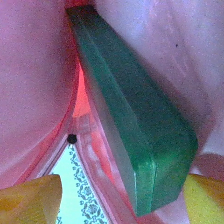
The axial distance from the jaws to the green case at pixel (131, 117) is 6 mm.
